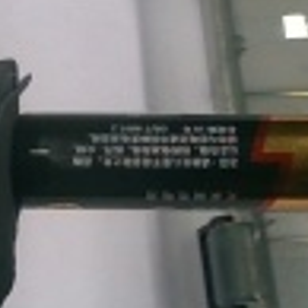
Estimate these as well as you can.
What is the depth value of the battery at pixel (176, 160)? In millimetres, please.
The depth is 84 mm.

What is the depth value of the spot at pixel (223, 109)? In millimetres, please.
The depth is 228 mm.

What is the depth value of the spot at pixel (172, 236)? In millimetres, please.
The depth is 221 mm.

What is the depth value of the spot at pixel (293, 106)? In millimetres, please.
The depth is 236 mm.

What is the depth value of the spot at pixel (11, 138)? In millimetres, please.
The depth is 84 mm.

